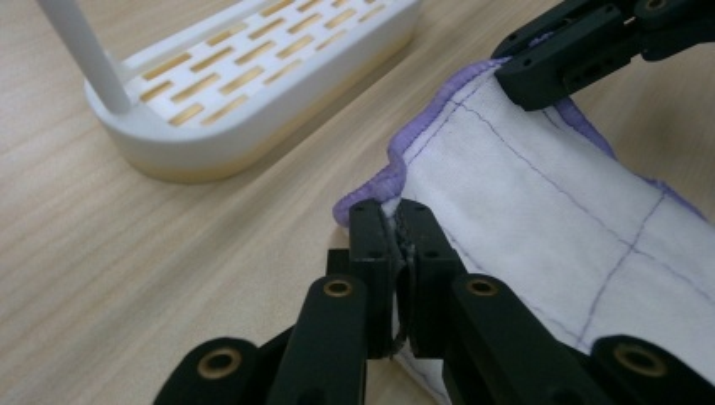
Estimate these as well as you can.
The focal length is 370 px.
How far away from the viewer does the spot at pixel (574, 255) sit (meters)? Around 0.124 meters.
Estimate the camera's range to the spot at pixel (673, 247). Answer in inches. Around 5.3 inches.
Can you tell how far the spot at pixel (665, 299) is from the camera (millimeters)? Around 119 millimeters.
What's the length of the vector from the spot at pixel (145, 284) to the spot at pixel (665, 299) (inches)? Around 6.7 inches.
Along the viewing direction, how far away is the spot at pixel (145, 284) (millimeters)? Around 116 millimeters.
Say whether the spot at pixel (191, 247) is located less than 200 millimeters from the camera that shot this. Yes.
